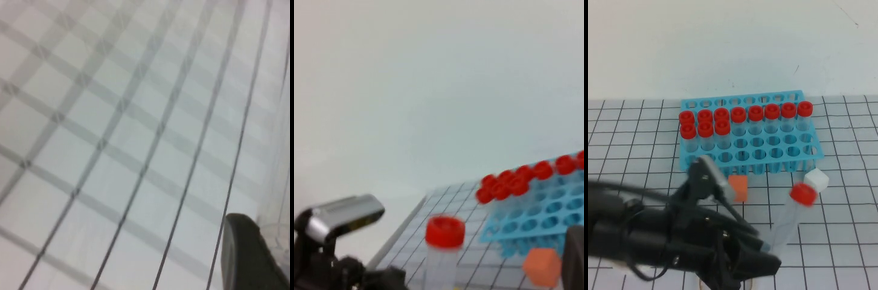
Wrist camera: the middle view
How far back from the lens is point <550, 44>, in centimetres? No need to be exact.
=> About 61 centimetres.
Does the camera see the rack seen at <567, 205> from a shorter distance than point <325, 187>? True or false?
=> True.
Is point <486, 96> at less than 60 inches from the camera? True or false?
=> True.
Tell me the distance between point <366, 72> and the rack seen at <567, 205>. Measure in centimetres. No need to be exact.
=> About 55 centimetres.
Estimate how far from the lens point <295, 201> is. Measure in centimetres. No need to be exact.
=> About 149 centimetres.
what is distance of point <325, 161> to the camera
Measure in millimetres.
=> About 1187 millimetres.
